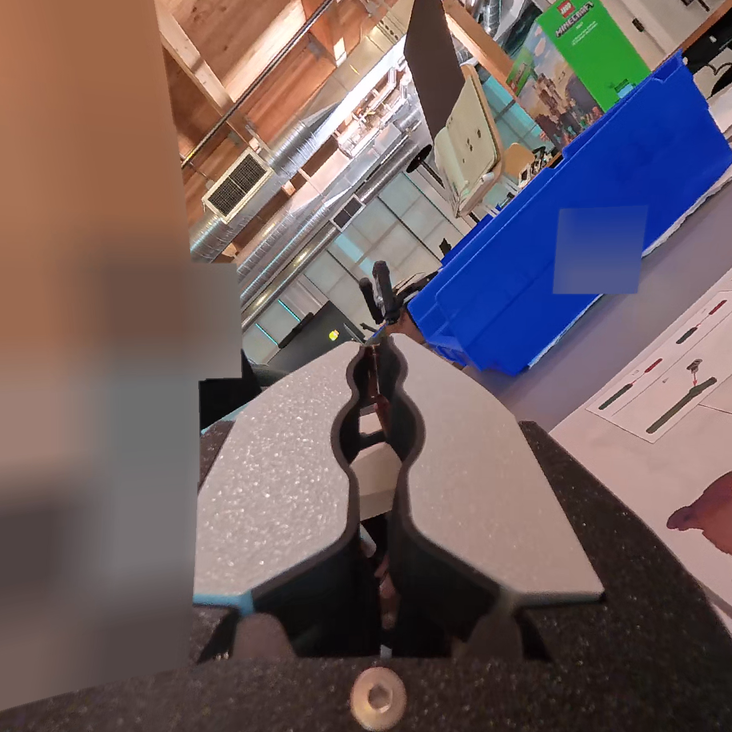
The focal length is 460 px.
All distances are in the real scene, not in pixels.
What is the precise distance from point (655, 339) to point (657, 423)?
83 mm

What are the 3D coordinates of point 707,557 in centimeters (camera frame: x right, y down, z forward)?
(10.1, 5.7, 13.0)

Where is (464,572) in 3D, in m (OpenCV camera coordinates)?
(0.014, 0.030, 0.065)

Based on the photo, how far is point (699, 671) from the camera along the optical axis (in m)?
0.053

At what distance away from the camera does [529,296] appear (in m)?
0.387

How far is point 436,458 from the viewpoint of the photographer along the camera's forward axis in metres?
0.084

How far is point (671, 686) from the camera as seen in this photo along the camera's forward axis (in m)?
0.051

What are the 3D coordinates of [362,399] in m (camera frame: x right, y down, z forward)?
(-0.001, 0.009, 0.119)

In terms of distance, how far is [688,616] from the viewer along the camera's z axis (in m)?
0.058

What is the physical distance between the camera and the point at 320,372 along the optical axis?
4.32 inches

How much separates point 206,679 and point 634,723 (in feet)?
0.150

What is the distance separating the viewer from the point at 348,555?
70 millimetres

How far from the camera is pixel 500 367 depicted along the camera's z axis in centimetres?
40.3

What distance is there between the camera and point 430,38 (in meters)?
1.049
